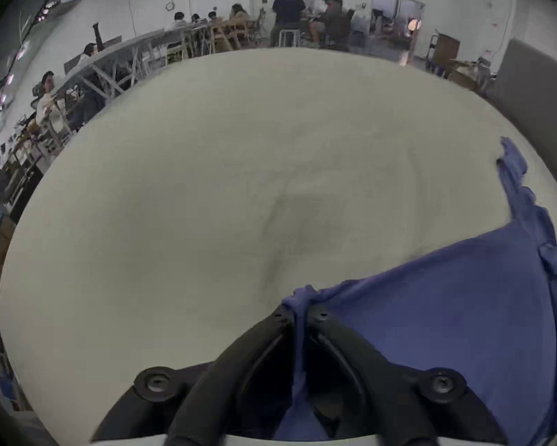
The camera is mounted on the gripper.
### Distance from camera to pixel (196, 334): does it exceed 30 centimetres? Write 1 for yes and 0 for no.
0

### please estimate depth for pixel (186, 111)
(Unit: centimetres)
About 36.5 centimetres from the camera.

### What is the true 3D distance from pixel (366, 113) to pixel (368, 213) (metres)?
0.246 metres

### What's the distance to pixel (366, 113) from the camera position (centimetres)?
The depth is 31.6 centimetres.

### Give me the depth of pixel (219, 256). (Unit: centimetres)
Looks like 18.3 centimetres.

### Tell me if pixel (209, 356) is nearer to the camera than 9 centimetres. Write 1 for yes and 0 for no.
0

